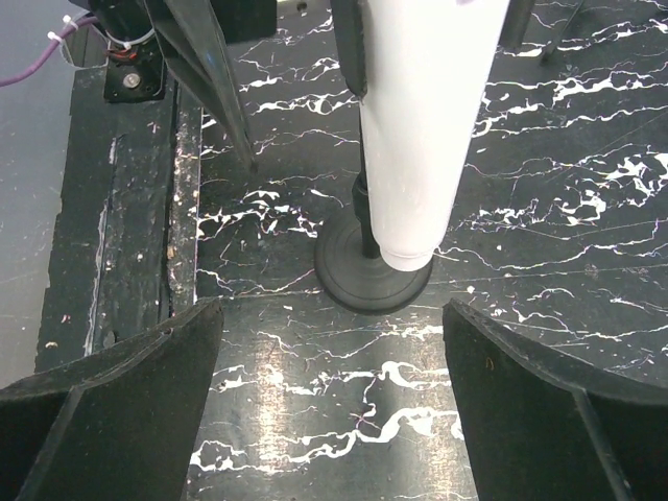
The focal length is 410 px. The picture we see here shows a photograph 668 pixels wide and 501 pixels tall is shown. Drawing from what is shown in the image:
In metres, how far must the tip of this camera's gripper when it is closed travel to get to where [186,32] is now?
0.121

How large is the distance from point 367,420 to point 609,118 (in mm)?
375

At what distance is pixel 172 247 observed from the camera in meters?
0.414

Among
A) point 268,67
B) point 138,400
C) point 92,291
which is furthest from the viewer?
point 268,67

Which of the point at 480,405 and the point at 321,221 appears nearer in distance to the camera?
the point at 480,405

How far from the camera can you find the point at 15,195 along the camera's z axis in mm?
443

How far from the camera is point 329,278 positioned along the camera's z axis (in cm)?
38.2

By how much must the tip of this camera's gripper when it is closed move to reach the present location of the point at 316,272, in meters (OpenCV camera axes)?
(-0.015, -0.003, 0.235)

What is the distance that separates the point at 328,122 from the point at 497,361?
0.377m

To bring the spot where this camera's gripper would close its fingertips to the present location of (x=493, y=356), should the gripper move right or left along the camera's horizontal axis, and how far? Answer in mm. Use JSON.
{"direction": "right", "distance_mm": 41}

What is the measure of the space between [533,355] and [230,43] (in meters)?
0.209

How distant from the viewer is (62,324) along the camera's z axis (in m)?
0.391

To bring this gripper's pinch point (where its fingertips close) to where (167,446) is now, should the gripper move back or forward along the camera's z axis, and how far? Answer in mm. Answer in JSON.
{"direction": "back", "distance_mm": 49}

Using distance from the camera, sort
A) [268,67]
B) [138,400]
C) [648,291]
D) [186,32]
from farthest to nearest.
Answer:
[268,67], [648,291], [186,32], [138,400]

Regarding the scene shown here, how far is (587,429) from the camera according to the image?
6.4 centimetres

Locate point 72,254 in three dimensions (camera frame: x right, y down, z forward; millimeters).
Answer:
(-267, -1, 414)

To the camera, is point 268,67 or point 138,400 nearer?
point 138,400

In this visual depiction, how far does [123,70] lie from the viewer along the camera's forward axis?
1.562ft

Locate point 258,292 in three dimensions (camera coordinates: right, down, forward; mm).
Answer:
(-71, 36, 385)

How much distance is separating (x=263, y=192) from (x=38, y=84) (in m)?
0.328

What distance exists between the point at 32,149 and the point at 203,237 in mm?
240

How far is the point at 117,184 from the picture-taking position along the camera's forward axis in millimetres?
436

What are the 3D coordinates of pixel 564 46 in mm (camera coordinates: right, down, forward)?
(247, -224, 436)

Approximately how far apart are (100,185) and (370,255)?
0.299m

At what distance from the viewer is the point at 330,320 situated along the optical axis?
1.215ft

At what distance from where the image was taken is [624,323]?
0.347 meters

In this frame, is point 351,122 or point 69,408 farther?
point 351,122
